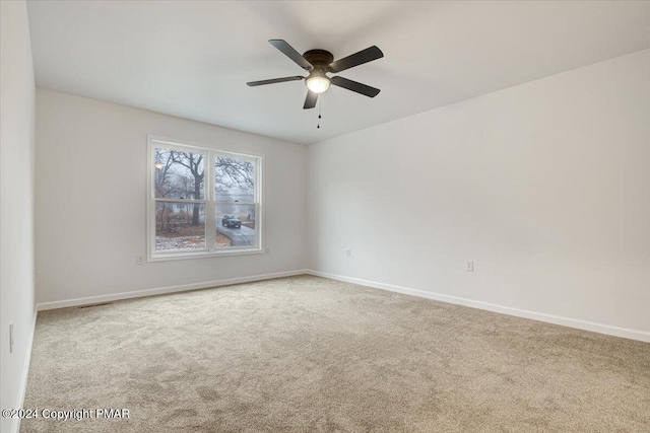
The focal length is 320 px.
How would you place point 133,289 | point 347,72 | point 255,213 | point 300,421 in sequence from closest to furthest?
point 300,421 < point 347,72 < point 133,289 < point 255,213

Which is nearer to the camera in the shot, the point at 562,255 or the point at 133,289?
the point at 562,255

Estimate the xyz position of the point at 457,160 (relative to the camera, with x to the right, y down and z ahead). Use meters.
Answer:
(1.70, -0.72, 4.10)

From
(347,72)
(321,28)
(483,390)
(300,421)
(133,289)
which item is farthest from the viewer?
(133,289)

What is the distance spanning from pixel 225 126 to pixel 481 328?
4.52 m

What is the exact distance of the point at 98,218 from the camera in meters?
4.07

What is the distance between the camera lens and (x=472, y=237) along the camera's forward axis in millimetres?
3957

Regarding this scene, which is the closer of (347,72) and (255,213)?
(347,72)

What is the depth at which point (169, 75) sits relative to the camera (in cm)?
336

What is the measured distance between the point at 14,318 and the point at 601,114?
15.8 feet

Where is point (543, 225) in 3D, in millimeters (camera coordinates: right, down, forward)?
(2325, 97, 3395)

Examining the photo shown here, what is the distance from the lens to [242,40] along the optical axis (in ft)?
8.91

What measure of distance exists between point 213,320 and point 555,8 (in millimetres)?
3968

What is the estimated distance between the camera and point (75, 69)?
10.6 feet

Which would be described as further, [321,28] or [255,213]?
[255,213]

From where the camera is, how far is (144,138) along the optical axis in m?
4.44

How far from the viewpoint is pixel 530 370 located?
229 cm

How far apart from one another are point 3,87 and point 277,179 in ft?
14.9

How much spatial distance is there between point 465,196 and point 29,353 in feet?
14.9

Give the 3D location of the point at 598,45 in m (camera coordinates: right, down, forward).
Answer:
(2.37, -1.48, 2.76)

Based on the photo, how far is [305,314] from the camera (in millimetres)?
3568

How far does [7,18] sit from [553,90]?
427cm

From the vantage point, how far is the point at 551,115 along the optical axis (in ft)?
11.0
